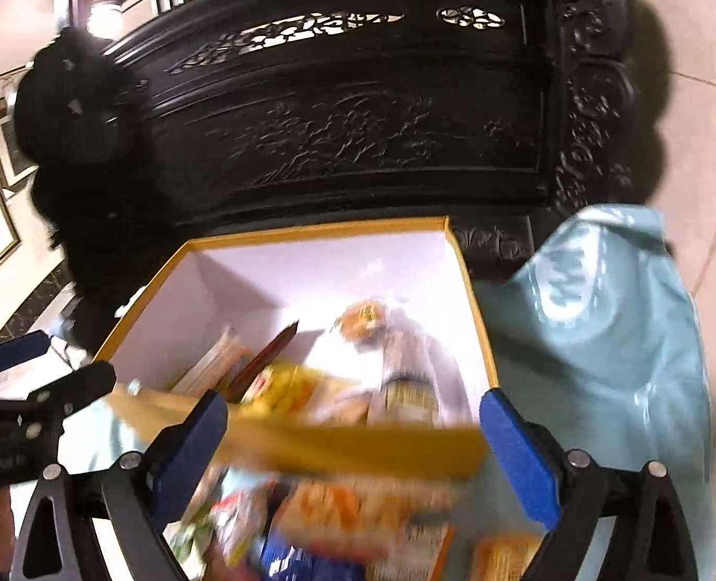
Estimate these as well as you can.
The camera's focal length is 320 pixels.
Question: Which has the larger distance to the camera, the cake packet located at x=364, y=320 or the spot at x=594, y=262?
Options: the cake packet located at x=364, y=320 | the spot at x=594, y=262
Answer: the cake packet located at x=364, y=320

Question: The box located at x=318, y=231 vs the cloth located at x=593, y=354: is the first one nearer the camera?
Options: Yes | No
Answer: No

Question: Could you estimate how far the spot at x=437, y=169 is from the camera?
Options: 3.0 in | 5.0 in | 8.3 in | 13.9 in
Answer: 13.9 in

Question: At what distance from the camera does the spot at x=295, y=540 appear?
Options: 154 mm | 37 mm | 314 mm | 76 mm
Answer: 154 mm

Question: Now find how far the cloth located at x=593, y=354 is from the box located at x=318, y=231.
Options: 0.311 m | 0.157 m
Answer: 0.311 m

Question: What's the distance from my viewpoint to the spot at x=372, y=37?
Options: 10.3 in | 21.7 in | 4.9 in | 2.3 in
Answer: 10.3 in

